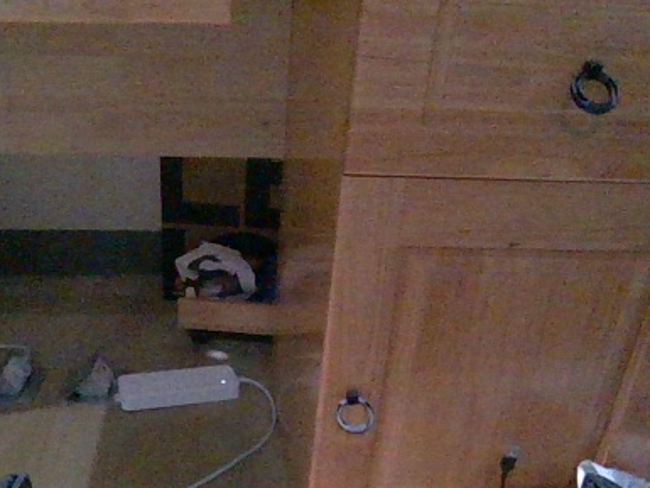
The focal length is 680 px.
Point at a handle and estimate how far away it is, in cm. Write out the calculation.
Pixel: (593, 73)
Endpoints: (579, 73), (609, 110)
Apparent size = √((609 − 579)² + (110 − 73)²) = 48 px
True size ≈ 4.1 cm
Distance = focal length × true size ÷ apparent size = 680 × 4.1 ÷ 48 = 58.1 cm
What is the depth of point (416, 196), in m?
0.620
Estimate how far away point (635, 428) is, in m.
0.755
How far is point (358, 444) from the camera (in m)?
0.750
